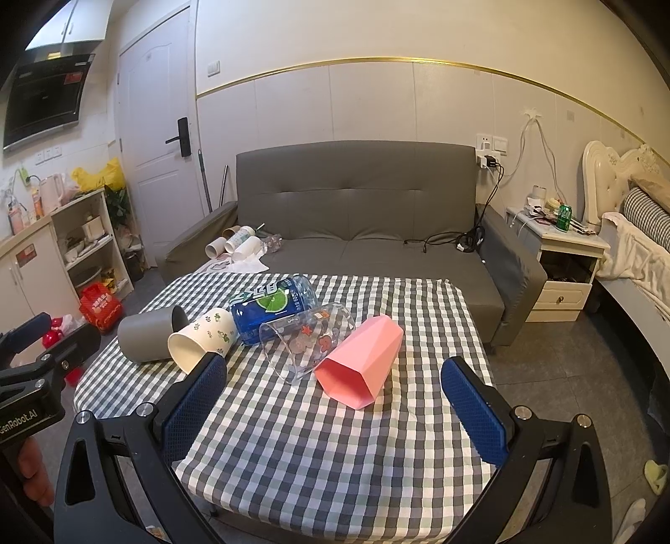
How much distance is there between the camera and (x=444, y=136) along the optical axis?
986 mm

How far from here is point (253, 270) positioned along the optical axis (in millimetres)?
952

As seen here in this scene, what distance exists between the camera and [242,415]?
234mm

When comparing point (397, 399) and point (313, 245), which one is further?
point (313, 245)

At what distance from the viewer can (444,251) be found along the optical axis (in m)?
0.991

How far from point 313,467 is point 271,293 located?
0.679ft

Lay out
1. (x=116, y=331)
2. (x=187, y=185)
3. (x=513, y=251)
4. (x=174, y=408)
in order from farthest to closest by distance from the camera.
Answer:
(x=187, y=185) → (x=116, y=331) → (x=513, y=251) → (x=174, y=408)

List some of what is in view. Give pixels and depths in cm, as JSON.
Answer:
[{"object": "pink faceted cup", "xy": [360, 360], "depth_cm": 22.5}, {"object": "grey cup", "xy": [145, 337], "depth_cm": 26.4}, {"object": "nightstand", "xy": [557, 268], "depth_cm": 84.9}, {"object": "blue-labelled bottle", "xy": [270, 306], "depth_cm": 31.1}]

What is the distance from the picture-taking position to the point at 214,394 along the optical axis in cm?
8.7

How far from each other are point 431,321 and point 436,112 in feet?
3.516

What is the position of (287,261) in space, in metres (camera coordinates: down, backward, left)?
(-0.076, -1.001, 0.190)

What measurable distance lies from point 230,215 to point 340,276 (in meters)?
0.998

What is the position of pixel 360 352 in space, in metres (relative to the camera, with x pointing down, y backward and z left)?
(0.067, -0.235, -0.023)

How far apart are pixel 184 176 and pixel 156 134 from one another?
0.417 meters

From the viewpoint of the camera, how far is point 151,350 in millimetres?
270

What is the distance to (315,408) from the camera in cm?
24.3

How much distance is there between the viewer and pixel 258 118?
1104mm

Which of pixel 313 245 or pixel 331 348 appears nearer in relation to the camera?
pixel 331 348
